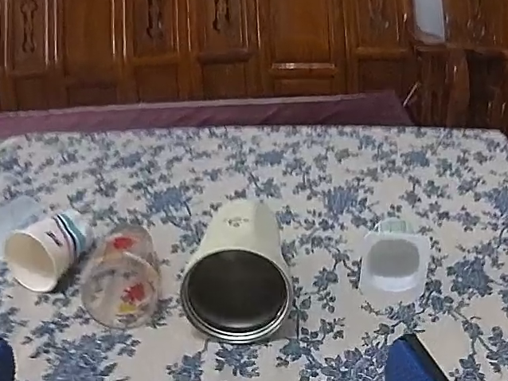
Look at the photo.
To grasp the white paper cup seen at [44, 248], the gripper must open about 6.4 cm.
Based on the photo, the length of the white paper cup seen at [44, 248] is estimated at 9.8 cm.
